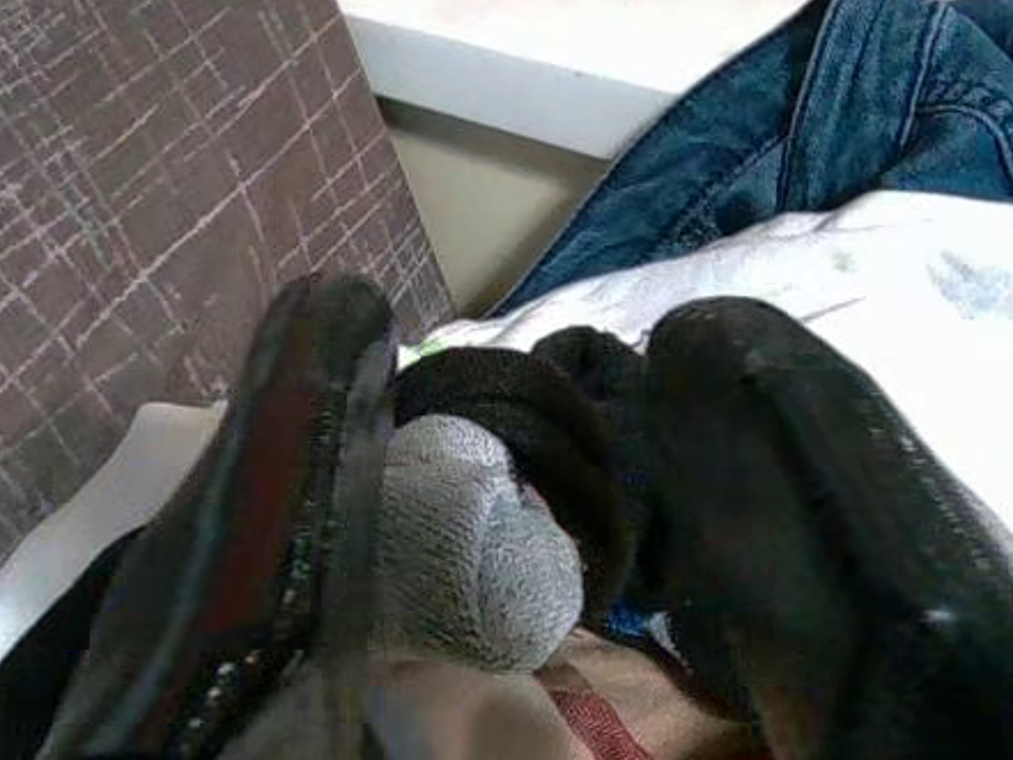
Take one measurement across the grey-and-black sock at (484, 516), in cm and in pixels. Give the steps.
Real span ~ 2.5 cm
Opposite edges: (472, 665), (492, 434)
Span in the image = sqrt((492 - 472)**2 + (665 - 434)**2) = 232 px
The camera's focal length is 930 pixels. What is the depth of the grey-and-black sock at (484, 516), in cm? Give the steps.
Distance from the camera = focal length * real span / span in the image = 930 * 2.5 / 232 = 10.0 cm
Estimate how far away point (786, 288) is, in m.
0.225
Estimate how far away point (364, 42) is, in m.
0.384
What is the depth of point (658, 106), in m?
0.326
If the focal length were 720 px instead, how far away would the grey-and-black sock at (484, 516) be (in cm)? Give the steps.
Distance from the camera = focal length * real span / span in the image = 720 * 2.5 / 232 = 7.8 cm
